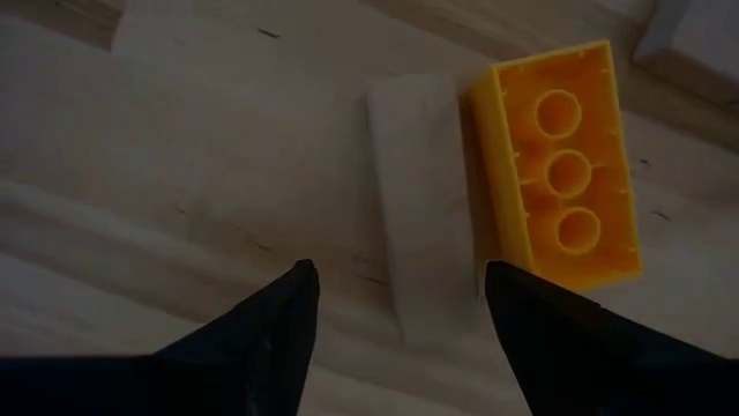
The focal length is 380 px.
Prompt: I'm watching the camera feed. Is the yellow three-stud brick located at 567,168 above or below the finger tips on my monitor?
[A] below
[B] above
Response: B

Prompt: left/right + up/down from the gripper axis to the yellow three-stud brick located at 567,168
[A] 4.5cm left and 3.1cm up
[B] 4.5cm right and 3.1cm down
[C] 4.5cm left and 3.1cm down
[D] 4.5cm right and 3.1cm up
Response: D

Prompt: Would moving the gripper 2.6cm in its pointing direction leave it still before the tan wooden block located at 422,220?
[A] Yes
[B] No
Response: B

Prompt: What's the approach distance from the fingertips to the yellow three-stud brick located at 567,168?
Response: 0.6cm

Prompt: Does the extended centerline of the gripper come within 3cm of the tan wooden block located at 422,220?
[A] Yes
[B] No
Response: A

